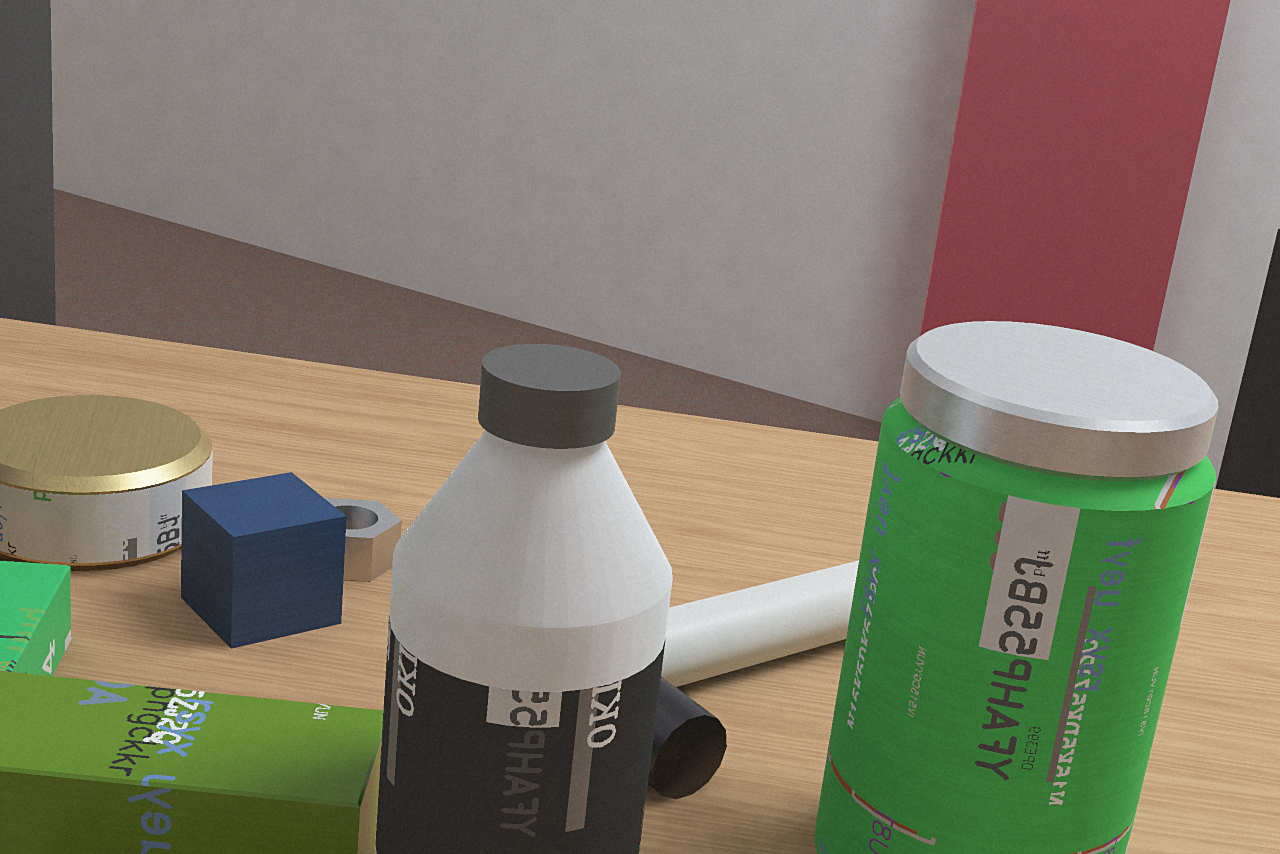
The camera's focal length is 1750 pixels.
1. What's the depth to the can at x=96, y=480, in centimeters?
58.4 cm
2. What's the distance to the jar at x=1016, y=594 from the camera position, in centimeters?
40.7 cm
3. Is the bottle at x=525, y=630 nearer the camera than the cube at x=262, y=558, or is it the reverse?
the bottle
